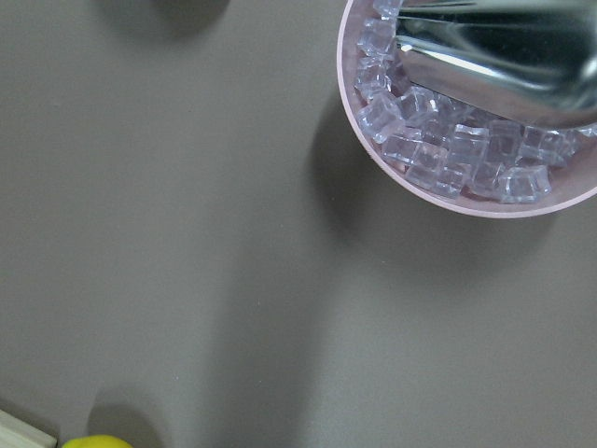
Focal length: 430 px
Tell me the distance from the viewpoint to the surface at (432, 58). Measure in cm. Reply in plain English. Measured from the camera, the surface at (432, 58) is 28.8 cm away.
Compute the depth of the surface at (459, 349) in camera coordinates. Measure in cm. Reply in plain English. The image puts the surface at (459, 349) at a depth of 35.6 cm.
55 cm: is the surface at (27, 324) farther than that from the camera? No.
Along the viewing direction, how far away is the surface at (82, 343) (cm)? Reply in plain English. The surface at (82, 343) has a depth from the camera of 38.7 cm.
